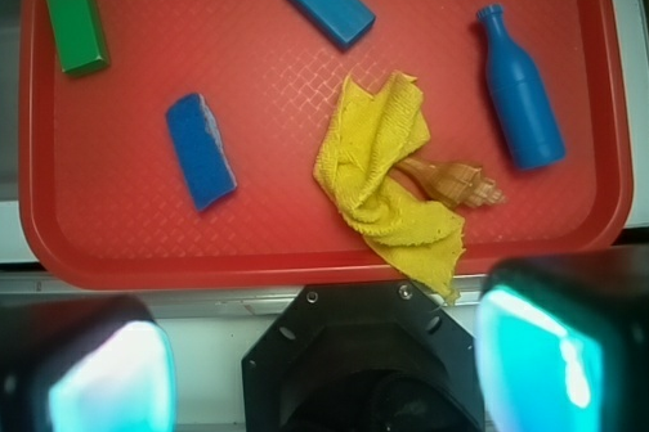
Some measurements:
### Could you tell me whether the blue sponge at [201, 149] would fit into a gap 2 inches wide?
yep

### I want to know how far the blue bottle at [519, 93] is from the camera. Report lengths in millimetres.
269 millimetres

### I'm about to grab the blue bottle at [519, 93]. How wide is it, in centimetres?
3.4 centimetres

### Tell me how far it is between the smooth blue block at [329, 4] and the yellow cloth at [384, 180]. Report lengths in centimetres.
12.4 centimetres

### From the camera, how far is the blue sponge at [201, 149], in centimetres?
27.5 centimetres

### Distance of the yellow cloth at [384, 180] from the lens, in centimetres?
27.6 centimetres

